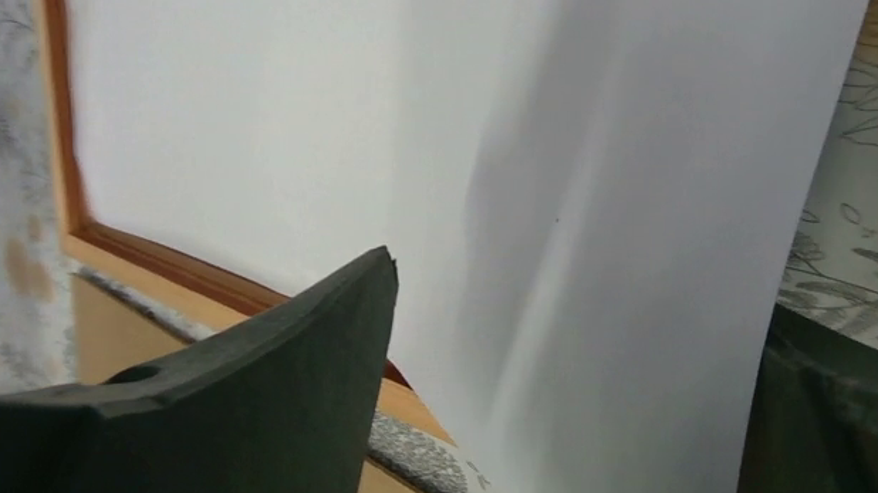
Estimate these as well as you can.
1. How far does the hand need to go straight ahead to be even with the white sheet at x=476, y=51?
About 7.5 cm
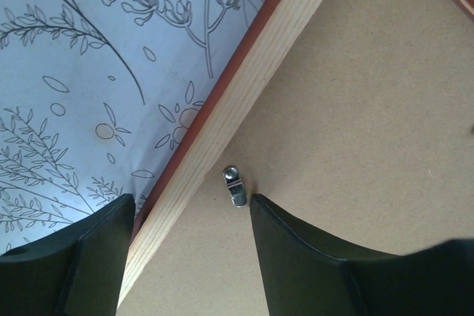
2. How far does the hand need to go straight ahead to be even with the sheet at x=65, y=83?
About 2.3 cm
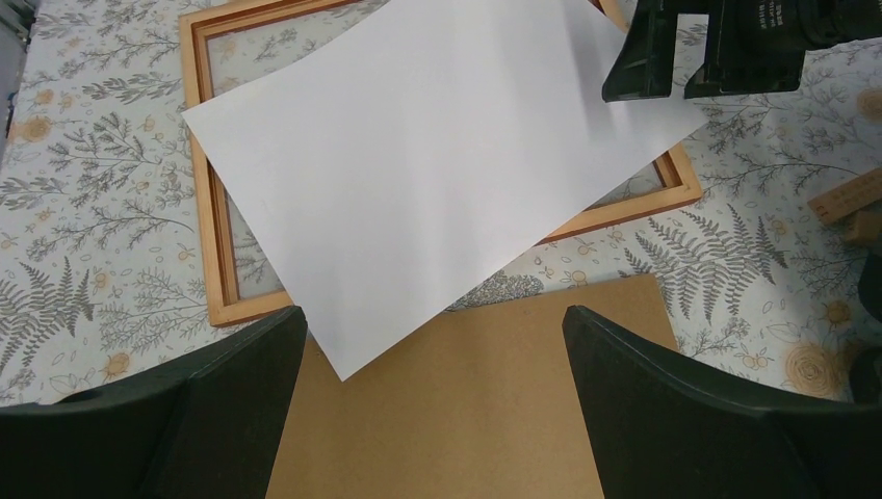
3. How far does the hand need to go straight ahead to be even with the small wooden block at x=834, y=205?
About 19.4 cm
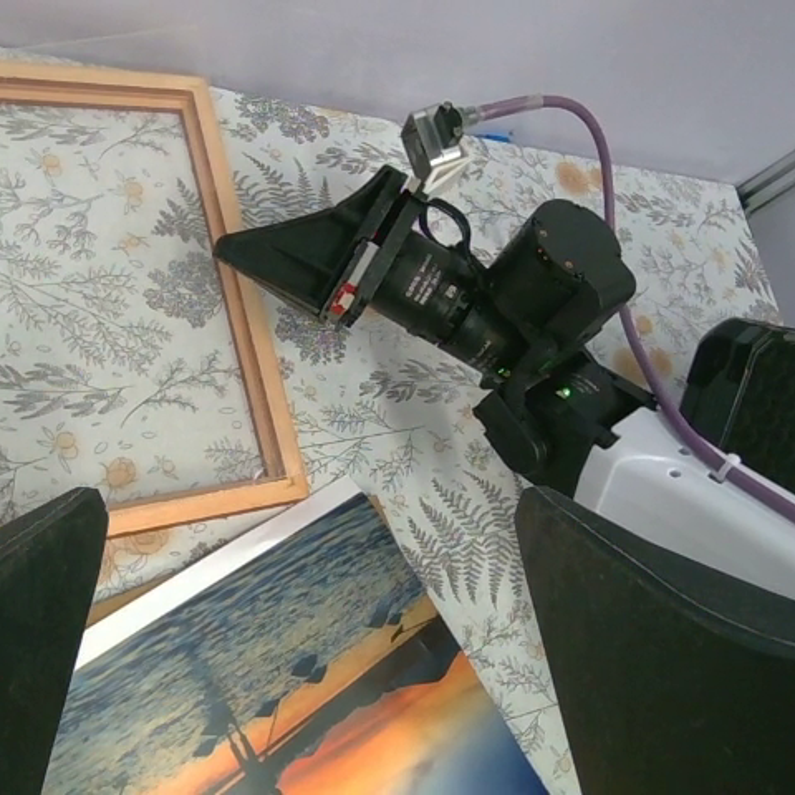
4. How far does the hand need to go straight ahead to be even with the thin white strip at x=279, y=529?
About 15.3 cm
